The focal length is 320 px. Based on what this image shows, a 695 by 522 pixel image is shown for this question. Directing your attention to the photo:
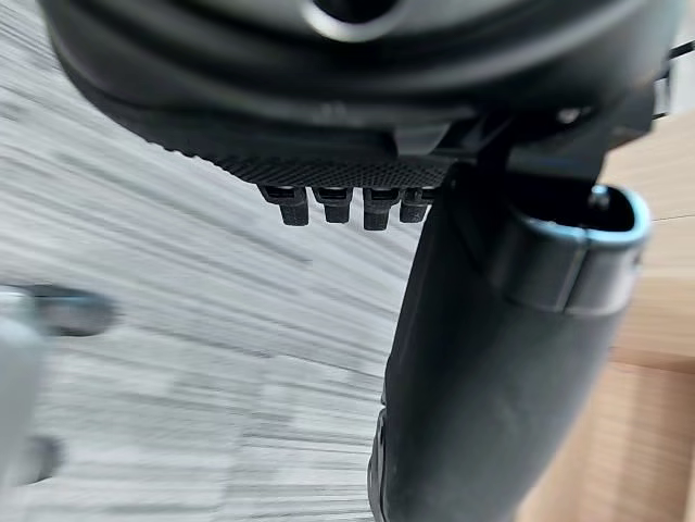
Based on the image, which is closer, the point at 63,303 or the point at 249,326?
the point at 63,303

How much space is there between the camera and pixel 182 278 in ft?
1.844

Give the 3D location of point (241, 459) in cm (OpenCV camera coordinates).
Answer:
(-23.2, 35.3, 62.7)

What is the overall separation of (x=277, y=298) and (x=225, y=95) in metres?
0.639

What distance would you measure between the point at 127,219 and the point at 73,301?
144 millimetres

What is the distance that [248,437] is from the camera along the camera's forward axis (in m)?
0.633

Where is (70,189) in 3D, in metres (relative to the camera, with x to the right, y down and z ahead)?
(-0.430, -0.128, 0.475)

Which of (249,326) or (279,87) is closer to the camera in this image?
(279,87)

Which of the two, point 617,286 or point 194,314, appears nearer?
point 617,286

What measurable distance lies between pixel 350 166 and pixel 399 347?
0.041 metres

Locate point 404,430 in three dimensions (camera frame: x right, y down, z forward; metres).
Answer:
(0.009, 0.031, 0.066)

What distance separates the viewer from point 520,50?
0.133ft

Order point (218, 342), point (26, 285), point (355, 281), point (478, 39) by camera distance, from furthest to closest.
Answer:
point (355, 281)
point (218, 342)
point (26, 285)
point (478, 39)

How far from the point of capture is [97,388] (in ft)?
1.627

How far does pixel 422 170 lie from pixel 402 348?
37 millimetres

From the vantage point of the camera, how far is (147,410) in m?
0.534

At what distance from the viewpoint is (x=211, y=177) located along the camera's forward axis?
23.04 inches

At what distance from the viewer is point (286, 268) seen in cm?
67.1

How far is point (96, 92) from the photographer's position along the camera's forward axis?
0.049 meters

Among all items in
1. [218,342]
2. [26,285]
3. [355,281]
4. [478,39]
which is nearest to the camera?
[478,39]

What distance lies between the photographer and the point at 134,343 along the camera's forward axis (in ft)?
1.717

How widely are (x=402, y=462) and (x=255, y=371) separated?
2.059 feet

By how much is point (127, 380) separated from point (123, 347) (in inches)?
2.10
